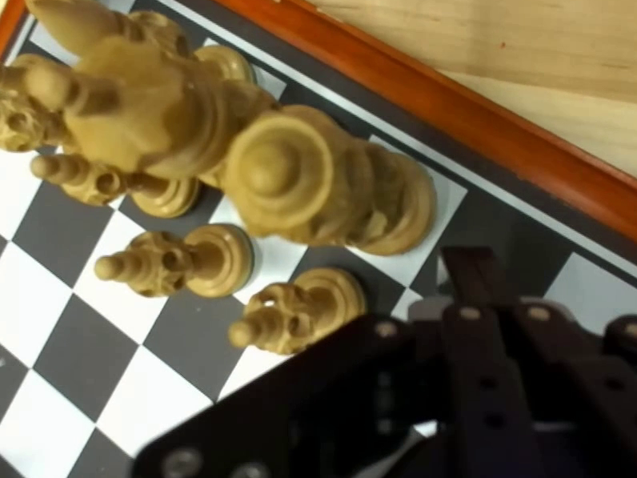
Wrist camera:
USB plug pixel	not in frame
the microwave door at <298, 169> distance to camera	not in this picture
